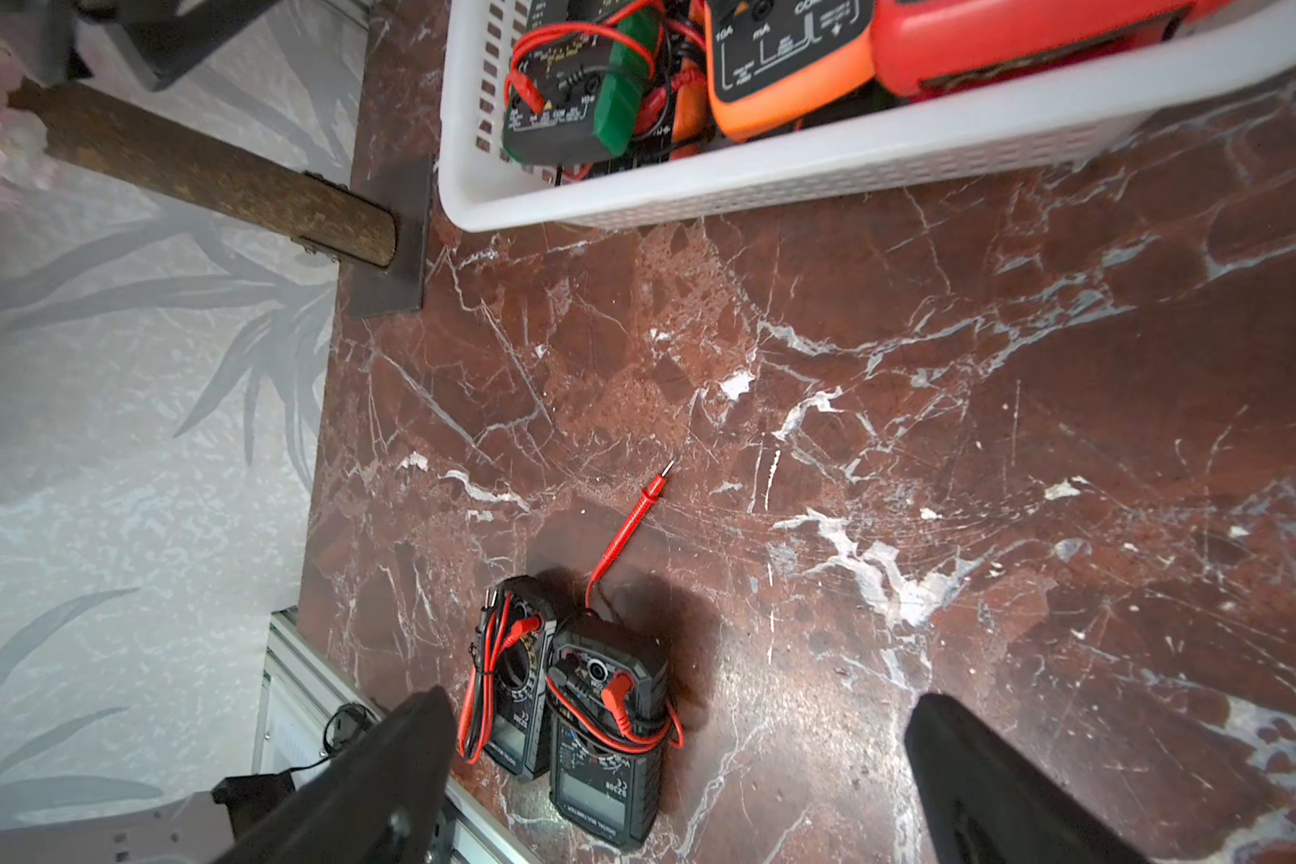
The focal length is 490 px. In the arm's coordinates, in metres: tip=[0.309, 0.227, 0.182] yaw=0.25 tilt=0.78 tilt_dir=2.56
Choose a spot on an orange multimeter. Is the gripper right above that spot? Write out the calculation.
Orange multimeter: at (786, 49)
Spot straight below the gripper: (873, 573)
Offset right in the image ≈ -0.008 m
Offset up in the image ≈ 0.198 m
Image right, in the arm's axes = (cos(yaw), sin(yaw)) = (cos(0.25), sin(0.25)) = (0.969, 0.247)
Image up, in the arm's axes = (-sin(yaw), cos(yaw)) = (-0.247, 0.969)
Move = offset right · image right + offset up · image up = -0.008 · (0.969, 0.247) + 0.198 · (-0.247, 0.969) = (-0.057, 0.190) m
Target = tip + move = (0.309, 0.227) + (-0.057, 0.190) = (0.252, 0.417) m
Distance to move = √((-0.057)² + 0.190²) = 0.198 m
Lined up (within 0.02 m)? 0.198 ≥ 0.02, so no
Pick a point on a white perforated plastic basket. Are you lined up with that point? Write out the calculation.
White perforated plastic basket: at (1055, 115)
Spot straight below the gripper: (873, 573)
Offset right in the image ≈ 0.069 m
Offset up in the image ≈ 0.130 m
Image right, in the arm's axes = (cos(yaw), sin(yaw)) = (cos(0.25), sin(0.25)) = (0.969, 0.247)
Image up, in the arm's axes = (-sin(yaw), cos(yaw)) = (-0.247, 0.969)
Move = offset right · image right + offset up · image up = 0.069 · (0.969, 0.247) + 0.130 · (-0.247, 0.969) = (0.035, 0.143) m
Target = tip + move = (0.309, 0.227) + (0.035, 0.143) = (0.344, 0.370) m
Distance to move = √(0.035² + 0.143²) = 0.147 m
Lined up (within 0.02 m)? 0.147 ≥ 0.02, so no
